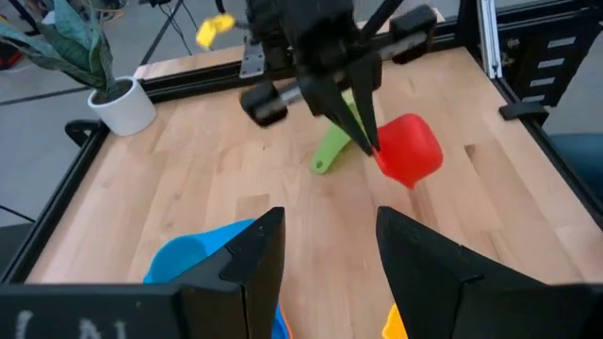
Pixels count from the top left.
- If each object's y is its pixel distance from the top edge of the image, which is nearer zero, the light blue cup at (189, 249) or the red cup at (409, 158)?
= the red cup
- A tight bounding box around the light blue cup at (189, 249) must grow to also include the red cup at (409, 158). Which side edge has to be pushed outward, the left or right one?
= right
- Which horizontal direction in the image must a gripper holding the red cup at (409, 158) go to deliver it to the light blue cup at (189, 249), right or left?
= left
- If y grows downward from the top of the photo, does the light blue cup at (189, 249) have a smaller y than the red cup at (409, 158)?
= no
